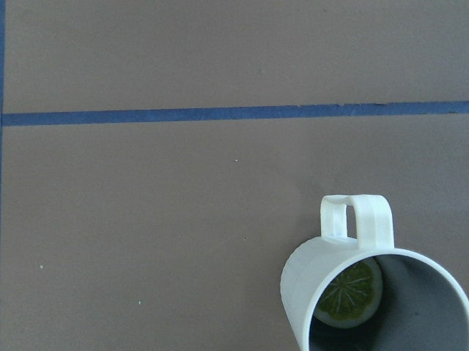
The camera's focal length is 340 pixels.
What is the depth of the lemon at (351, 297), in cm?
24.2
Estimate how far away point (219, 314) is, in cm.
25.6
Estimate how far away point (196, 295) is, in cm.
25.7
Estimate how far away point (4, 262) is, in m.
0.258
